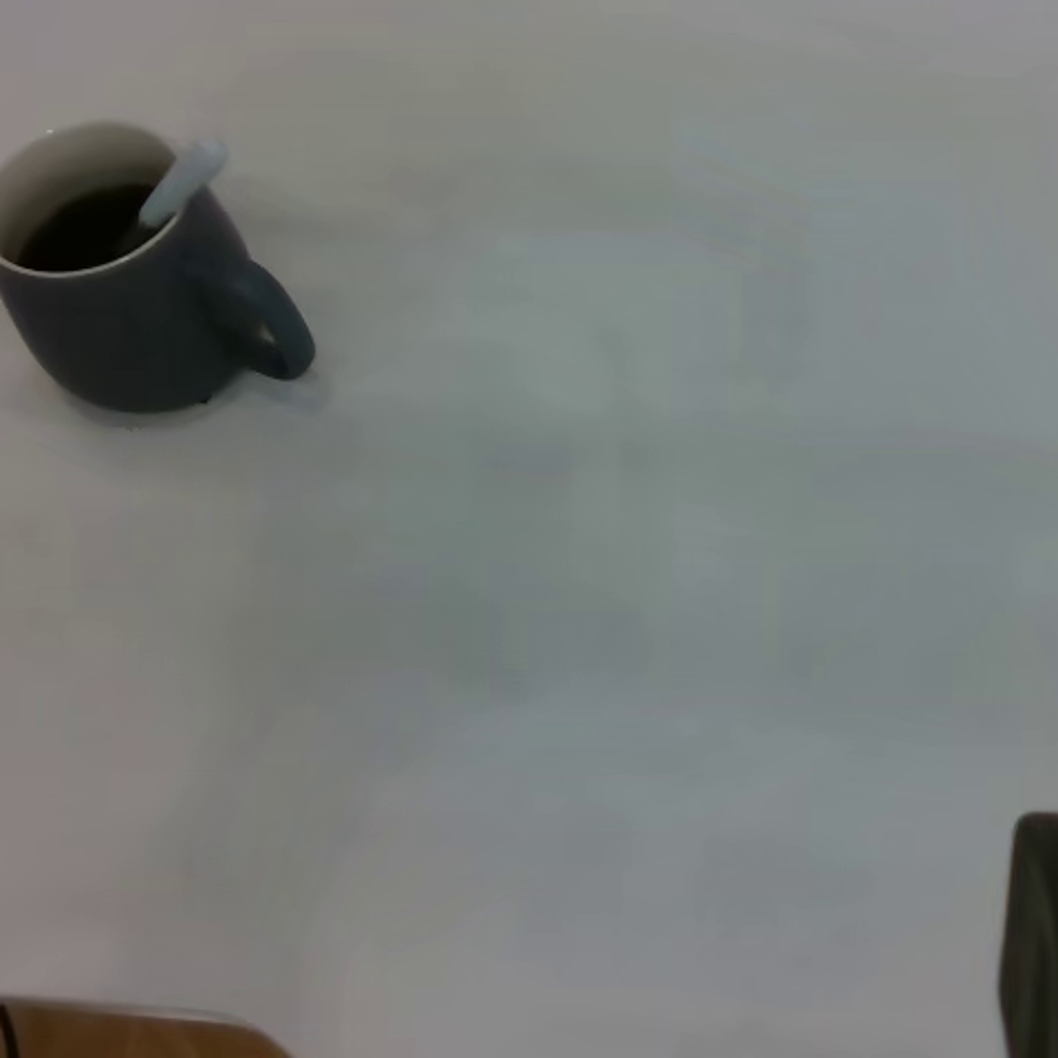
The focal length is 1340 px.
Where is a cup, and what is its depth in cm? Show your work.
Location: (122, 329)
Edge pixels: (33, 356), (226, 213)
Apparent size = sqrt((226 - 33)^2 + (356 - 213)^2) = 240 px
True size: about 9.8 cm
Depth = focal length * true size / apparent size = 1340 * 9.8 / 240 = 54.7 cm
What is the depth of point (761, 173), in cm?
64.6
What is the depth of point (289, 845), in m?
0.483
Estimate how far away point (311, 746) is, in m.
0.501
